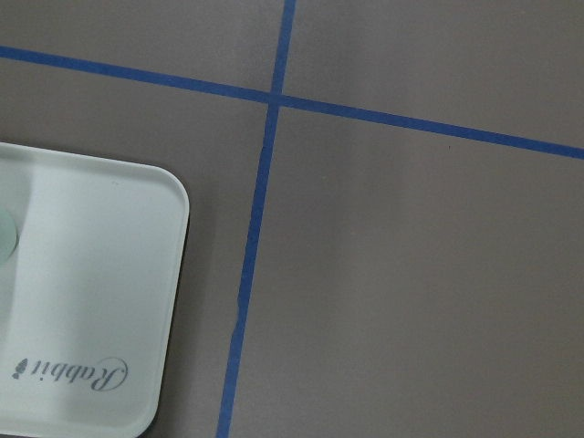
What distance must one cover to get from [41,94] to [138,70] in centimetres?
8.3

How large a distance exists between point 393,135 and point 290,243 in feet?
0.445

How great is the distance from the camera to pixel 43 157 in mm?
347

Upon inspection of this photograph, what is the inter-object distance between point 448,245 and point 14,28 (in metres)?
0.422

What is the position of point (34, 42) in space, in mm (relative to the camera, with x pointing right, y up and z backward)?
(-220, 150, -358)

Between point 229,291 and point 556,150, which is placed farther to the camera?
point 556,150

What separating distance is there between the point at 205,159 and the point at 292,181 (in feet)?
0.254

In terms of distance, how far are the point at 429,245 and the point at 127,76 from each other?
0.304 meters

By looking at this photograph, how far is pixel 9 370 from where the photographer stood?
33.4 cm

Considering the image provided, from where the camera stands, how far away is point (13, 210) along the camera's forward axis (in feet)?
1.127

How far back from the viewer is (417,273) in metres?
0.375

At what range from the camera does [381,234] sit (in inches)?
14.74

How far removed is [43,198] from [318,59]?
0.264m

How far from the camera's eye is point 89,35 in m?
0.363

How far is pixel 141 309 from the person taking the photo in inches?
13.68

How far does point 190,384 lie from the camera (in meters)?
0.349

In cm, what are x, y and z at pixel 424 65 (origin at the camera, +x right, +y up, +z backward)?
(12.3, 14.1, -39.0)

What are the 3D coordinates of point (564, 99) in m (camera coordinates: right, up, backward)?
(0.260, 0.113, -0.401)

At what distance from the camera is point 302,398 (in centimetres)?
35.7

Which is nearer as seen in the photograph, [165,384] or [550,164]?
[165,384]

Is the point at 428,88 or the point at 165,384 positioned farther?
the point at 428,88
